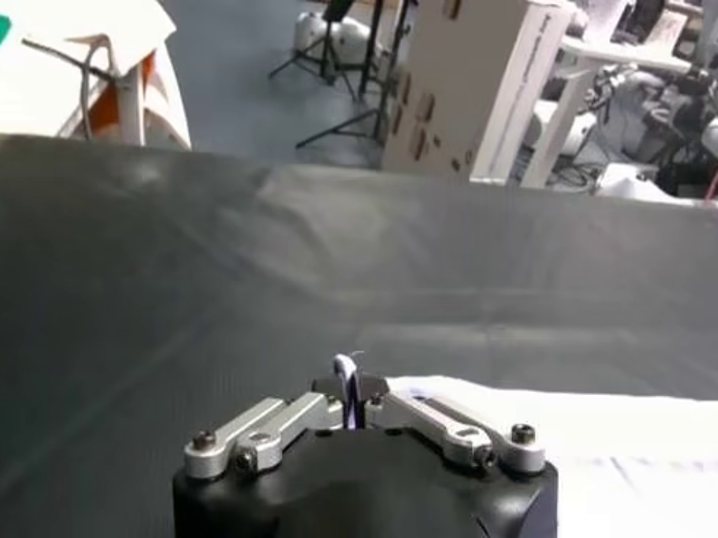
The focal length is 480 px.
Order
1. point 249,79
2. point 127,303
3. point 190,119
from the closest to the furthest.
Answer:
point 127,303, point 190,119, point 249,79

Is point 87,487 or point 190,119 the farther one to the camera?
point 190,119

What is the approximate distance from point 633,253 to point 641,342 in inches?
4.71

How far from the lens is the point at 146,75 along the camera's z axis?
879 millimetres

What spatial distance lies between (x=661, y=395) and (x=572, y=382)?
0.185ft

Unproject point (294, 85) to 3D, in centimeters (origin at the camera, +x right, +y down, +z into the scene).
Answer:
(-40.3, -113.7, 295.8)

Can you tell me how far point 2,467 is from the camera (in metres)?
0.180

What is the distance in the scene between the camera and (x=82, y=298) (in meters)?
0.254

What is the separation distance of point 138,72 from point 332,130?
1584 millimetres

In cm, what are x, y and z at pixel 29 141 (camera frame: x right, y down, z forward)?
(-26.2, -10.2, 36.4)

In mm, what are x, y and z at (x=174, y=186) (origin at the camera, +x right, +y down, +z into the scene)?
(-140, -63, 356)

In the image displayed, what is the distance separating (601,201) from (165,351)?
1.425ft

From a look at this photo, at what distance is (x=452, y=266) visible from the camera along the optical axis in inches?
13.73

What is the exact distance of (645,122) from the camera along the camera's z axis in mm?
3304

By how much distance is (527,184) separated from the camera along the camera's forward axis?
156.7cm

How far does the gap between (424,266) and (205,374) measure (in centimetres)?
17.2

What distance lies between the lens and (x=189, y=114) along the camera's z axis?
2331mm

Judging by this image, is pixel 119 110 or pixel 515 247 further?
pixel 119 110

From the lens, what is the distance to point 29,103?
43.0cm

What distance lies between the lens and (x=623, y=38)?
132.8 centimetres

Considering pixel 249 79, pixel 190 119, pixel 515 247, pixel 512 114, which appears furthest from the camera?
pixel 249 79

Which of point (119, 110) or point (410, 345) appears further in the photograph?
point (119, 110)

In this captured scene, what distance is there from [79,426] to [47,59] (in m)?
0.486
